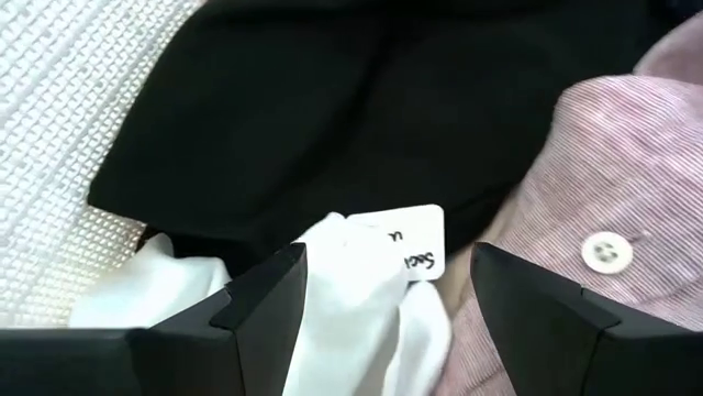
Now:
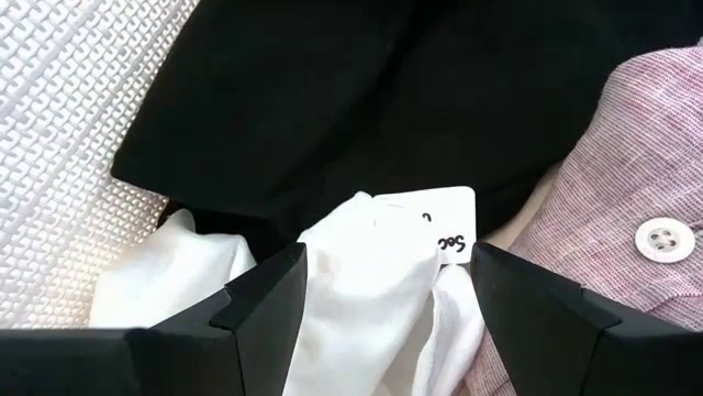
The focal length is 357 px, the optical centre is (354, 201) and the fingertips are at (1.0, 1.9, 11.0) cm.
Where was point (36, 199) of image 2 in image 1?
[11, 229]
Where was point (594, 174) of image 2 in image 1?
[548, 192]
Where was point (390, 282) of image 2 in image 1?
[362, 297]
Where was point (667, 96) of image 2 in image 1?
[606, 119]
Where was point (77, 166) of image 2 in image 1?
[53, 195]
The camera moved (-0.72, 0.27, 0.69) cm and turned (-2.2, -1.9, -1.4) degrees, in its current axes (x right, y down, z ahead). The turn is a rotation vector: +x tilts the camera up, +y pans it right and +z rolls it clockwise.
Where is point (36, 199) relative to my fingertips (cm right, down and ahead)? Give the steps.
In image 1: (11, 229)
Lens distortion: small
With the camera's turn undone = (11, 229) rotated by (2.2, 1.9, 1.4) degrees = (33, 207)
Parallax in y = 207 - 199 = 8 px, too small to triangulate
Depth ~ 11.7 cm
Right of the camera ~ -10.6 cm
Down from the camera ~ -0.1 cm
Offset = (right, down, depth) - fingertips = (-10.6, -0.1, 11.7) - (1.0, 1.9, 11.0) = (-11.6, -2.0, 0.7) cm
Between the fingers? no
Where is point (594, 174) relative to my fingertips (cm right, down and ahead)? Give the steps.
In image 1: (548, 192)
Lens distortion: small
With the camera's turn undone = (548, 192) rotated by (2.2, 1.9, 1.4) degrees = (564, 183)
Parallax in x = 564 - 594 = -30 px
Pixels from centre = 564 - 354 = 210 px
Depth = (focal length * move right - pixels from centre * move ahead) / parallax = (357 * (-0.72) - 210 * 0.69) / (-30) = (-257.04 - 144.9) / (-30) = -401.94 / (-30) = 13.4 cm
Right of the camera = (x - centre x) * depth / focal length = (594 - 354) * 13.4 / 357 = 9.0 cm
Down from the camera = (y - centre y) * depth / focal length = (174 - 201) * 13.4 / 357 = -1.0 cm
Offset = (right, down, depth) - fingertips = (9.0, -1.0, 13.4) - (1.0, 1.9, 11.0) = (8.0, -2.9, 2.4) cm
Between the fingers? no
